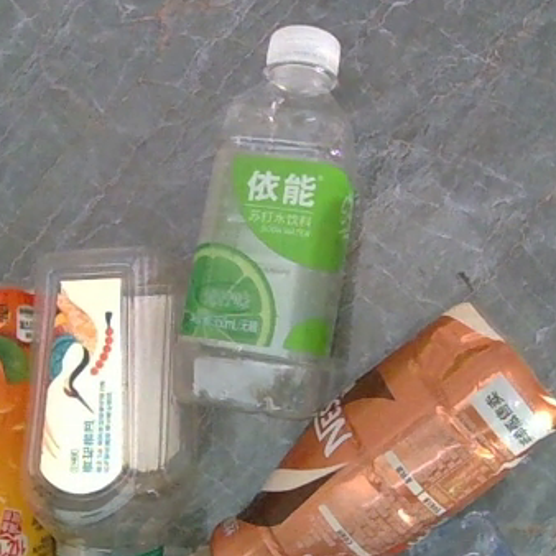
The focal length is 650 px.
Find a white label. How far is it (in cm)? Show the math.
Position in the image: (104, 402)
Edge pixels: (81, 492), (85, 280)
Span in the image = √((85 − 81)² + (492 − 280)²) = 212 px
Real span ≈ 7.6 cm
Distance from the camera = focal length × real span ÷ span in the image = 650 × 7.6 ÷ 212 = 23.3 cm
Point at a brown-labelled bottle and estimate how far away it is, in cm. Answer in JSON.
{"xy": [400, 467], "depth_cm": 21.2}
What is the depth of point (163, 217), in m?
0.31
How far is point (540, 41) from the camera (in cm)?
30.2
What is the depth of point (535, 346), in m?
0.27
